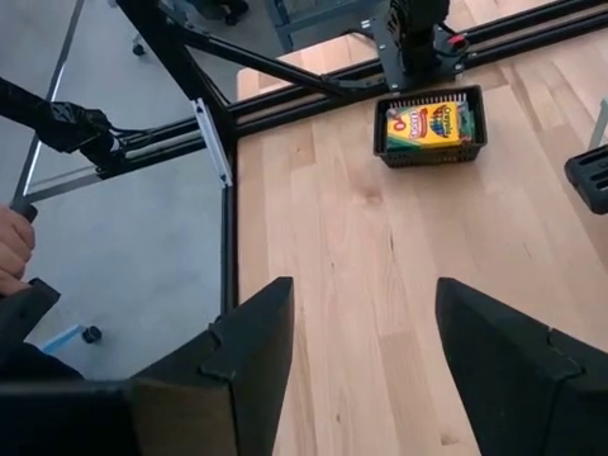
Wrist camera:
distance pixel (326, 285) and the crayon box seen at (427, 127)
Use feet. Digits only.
0.9

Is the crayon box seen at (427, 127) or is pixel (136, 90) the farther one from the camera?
pixel (136, 90)

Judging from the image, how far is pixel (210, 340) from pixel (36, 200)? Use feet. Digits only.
8.8

